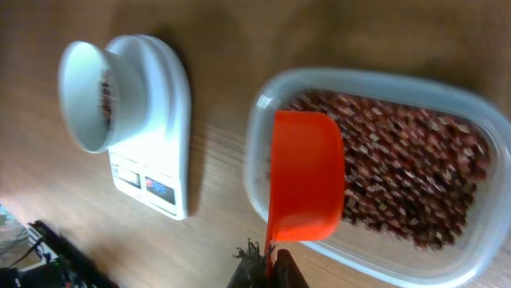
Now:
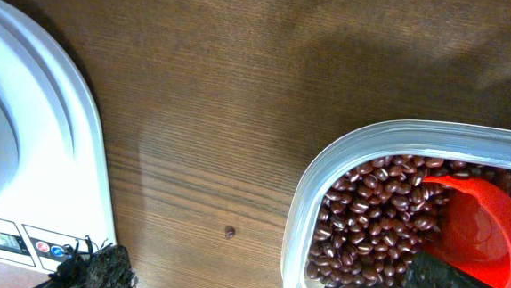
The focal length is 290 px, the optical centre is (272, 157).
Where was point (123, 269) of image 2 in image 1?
on the gripper
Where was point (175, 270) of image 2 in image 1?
[216, 212]
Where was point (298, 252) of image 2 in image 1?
[254, 150]
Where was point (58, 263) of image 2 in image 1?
[154, 195]
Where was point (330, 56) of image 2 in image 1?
[312, 59]
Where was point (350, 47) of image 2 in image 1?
[323, 52]
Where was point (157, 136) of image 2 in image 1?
[218, 113]
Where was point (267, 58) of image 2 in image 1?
[278, 62]
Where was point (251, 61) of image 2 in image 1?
[270, 65]
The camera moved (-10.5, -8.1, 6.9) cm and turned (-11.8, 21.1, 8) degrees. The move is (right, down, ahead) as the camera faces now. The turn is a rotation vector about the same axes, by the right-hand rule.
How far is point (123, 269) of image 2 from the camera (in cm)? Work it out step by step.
In image 1: it moves with the camera, so can't triangulate
Depth ≈ 9.1 cm
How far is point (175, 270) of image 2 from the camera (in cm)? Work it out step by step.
In image 1: (216, 212)
Lens distortion: small
Corrected for the turn = (216, 212) rotated by (11.8, -21.1, -8) degrees = (99, 171)
Disparity in y = 171 - 270 = -99 px
Pixels from centre = 171 - 157 = 14 px
Depth = (focal length · move down - pixels from centre · move ahead) / disparity = (290 · (-8.1) - 14 · 6.9) / (-99) = (-2349 - 96.6) / (-99) = -2445.6 / (-99) = 24.7 cm
